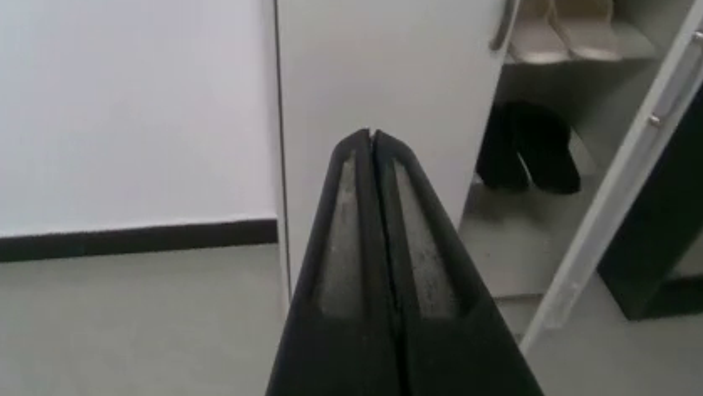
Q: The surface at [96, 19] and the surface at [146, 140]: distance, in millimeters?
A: approximately 213 mm
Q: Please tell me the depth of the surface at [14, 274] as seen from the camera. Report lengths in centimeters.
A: approximately 98.2 cm
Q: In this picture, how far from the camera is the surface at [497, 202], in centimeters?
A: approximately 101.7 cm
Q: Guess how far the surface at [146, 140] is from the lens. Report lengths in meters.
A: approximately 0.861 m
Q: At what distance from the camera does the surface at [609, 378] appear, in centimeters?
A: approximately 96.8 cm
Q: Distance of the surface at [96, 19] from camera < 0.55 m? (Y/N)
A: N
